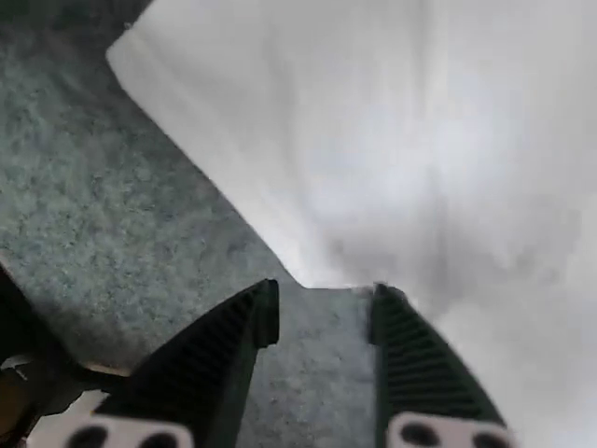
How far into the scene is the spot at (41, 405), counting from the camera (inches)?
8.9 inches or so.
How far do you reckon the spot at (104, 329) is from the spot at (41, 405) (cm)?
Just about 7.1 centimetres.
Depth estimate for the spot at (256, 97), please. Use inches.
Close to 5.7 inches.
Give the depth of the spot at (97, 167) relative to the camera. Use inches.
Its depth is about 6.2 inches.
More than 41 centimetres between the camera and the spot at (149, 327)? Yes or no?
no
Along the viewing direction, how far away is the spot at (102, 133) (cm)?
Estimated at 15.2 centimetres.
